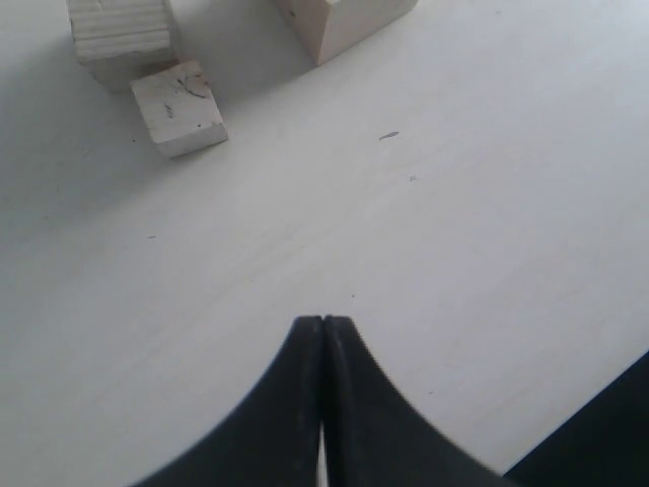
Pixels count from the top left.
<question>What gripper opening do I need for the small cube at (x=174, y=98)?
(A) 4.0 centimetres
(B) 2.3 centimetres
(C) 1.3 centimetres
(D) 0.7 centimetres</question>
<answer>(A) 4.0 centimetres</answer>
